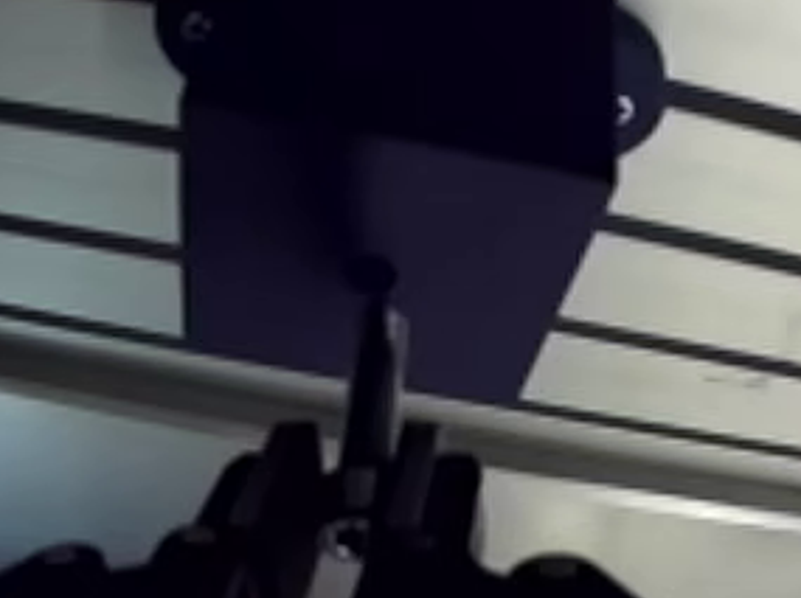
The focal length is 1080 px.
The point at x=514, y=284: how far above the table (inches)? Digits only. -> 2.8
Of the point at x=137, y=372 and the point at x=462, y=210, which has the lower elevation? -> point at x=137, y=372
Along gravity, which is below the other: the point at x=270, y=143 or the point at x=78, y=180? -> point at x=78, y=180
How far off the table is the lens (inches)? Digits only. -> 7.7
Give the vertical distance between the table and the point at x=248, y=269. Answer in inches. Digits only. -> 2.8
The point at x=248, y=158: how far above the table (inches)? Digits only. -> 2.8
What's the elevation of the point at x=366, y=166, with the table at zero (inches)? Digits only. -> 2.7
